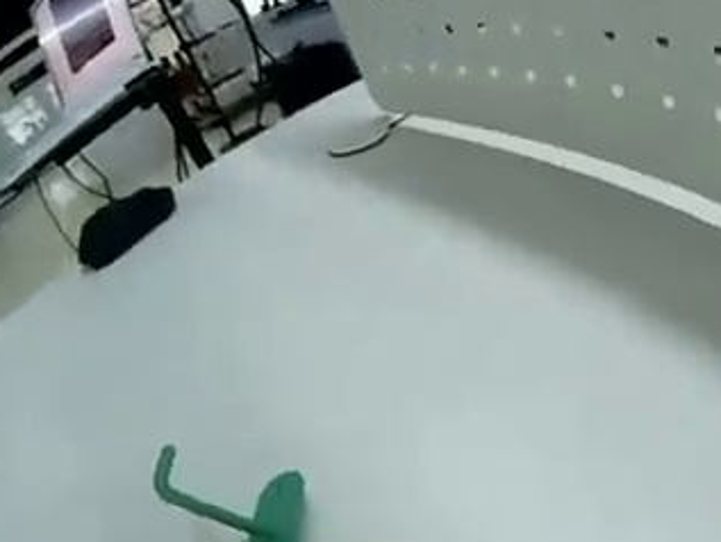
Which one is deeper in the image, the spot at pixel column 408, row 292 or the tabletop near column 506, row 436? the spot at pixel column 408, row 292
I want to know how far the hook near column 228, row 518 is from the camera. 12.0 cm
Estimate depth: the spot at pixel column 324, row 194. 30.5 cm
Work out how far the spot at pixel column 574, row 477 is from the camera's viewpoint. 11.5 cm
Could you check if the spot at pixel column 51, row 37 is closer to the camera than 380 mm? no
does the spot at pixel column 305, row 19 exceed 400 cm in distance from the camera no
